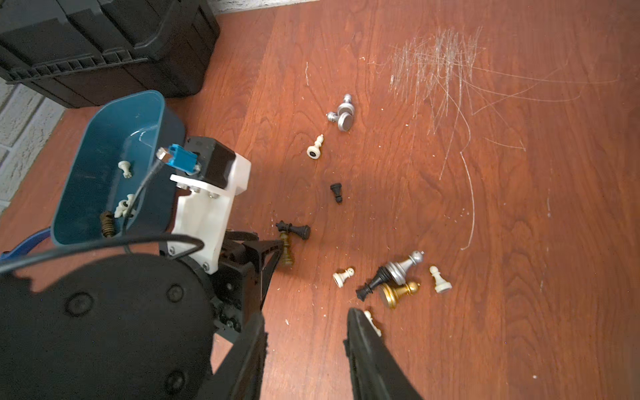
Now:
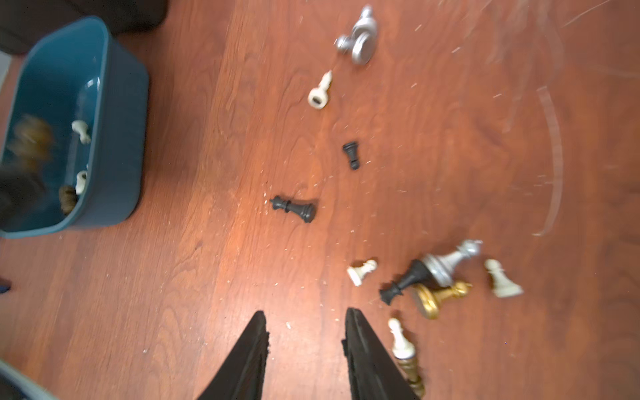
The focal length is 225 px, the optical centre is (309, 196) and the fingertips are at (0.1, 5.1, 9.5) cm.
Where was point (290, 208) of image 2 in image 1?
[291, 229]
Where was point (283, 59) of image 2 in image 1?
[289, 123]
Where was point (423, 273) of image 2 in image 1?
[386, 275]
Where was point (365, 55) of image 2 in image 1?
[346, 126]
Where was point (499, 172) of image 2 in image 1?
[436, 206]
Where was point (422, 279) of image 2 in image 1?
[386, 280]
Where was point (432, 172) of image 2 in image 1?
[392, 206]
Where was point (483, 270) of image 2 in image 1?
[429, 274]
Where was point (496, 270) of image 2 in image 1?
[436, 273]
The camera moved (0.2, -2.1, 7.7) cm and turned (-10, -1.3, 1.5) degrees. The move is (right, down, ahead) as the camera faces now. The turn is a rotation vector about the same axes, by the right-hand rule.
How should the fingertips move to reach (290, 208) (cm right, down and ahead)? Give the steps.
Same point in image 1: (291, 229)
Lens distortion: small, but non-square pixels can throw off triangulation
Estimated depth ≈ 21.4 cm
Right of the camera = (x - centre x) * depth / focal length = (290 - 309) * 21.4 / 225 = -1.8 cm
Down from the camera = (y - centre y) * depth / focal length = (208 - 196) * 21.4 / 225 = 1.1 cm
From the fingertips = (right, down, depth) - fingertips = (-1.8, 1.1, 21.4) - (0.1, 5.1, 9.5) = (-1.9, -4.0, 11.9) cm
Would closing now pinch that exact spot? no
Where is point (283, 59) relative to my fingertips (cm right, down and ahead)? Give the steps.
Same point in image 1: (289, 123)
Lens distortion: small, but non-square pixels can throw off triangulation
Estimated depth ≈ 25.7 cm
Right of the camera ≈ -3.0 cm
Down from the camera ≈ -14.7 cm
From the fingertips = (right, down, depth) - fingertips = (-3.0, -14.7, 25.7) - (0.1, 5.1, 9.5) = (-3.1, -19.8, 16.2) cm
Would closing now pinch that exact spot? no
